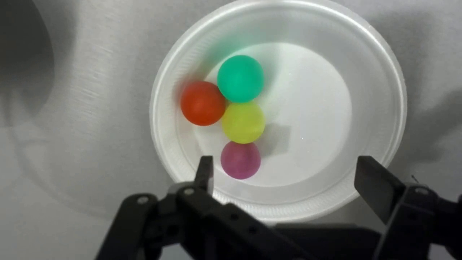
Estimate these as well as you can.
Judging by the image, how wide do you think the red-orange ball at column 203, row 102 is? Round it.
Roughly 0.04 m
